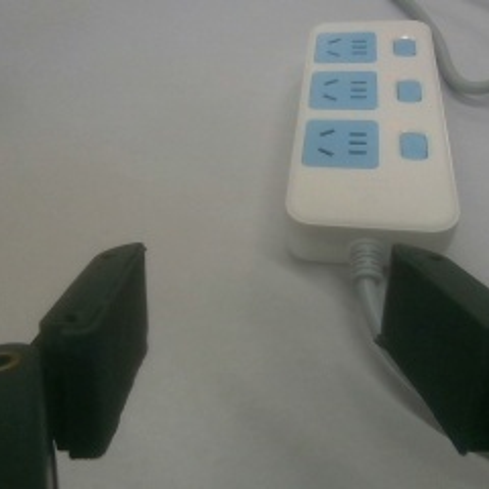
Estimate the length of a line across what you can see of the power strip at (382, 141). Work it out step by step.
Physical size ~ 6.9 cm
Edge pixels: (294, 141), (447, 141)
Size in the image = 447 - 294 = 153 px
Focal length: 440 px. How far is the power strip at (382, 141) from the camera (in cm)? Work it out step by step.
Depth = focal length * physical size / size in the image = 440 * 6.9 / 153 = 19.8 cm
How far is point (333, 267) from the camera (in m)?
0.202
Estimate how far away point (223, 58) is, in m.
0.318
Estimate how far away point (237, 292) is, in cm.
20.0
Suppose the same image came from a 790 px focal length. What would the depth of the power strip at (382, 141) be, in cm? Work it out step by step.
Depth = focal length * physical size / size in the image = 790 * 6.9 / 153 = 35.6 cm
